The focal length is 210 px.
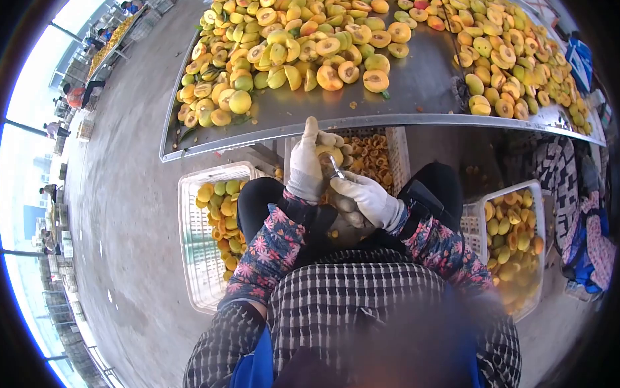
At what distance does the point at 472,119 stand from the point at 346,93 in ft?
1.02

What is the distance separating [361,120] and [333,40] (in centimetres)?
21.6

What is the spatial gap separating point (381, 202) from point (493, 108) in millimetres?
450

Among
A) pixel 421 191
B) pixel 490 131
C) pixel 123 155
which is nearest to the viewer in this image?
pixel 421 191

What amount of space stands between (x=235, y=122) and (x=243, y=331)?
1.592ft

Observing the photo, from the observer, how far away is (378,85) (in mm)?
396

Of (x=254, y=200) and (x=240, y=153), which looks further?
(x=240, y=153)

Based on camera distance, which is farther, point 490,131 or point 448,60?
point 490,131

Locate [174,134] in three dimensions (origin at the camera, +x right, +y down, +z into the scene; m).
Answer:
(-0.444, -0.191, 0.540)

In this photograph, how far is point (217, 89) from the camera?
47.9cm

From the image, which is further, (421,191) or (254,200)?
(254,200)

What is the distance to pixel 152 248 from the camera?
1043mm

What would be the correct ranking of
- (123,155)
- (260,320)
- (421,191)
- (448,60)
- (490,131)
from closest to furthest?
(260,320)
(421,191)
(448,60)
(490,131)
(123,155)

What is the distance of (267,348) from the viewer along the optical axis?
0.18 m

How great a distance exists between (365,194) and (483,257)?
49.7 cm

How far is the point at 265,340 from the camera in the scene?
0.633 feet

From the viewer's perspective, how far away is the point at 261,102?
0.52 meters

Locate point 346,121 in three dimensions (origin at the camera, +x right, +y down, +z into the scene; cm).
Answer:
(7.2, -14.3, 38.4)

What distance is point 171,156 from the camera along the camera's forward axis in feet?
1.61

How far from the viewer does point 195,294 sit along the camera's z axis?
0.64 meters

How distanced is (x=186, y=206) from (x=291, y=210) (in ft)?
1.94

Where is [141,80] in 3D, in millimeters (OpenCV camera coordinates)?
(-1697, -1131, 1275)

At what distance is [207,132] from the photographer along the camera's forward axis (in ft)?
1.74
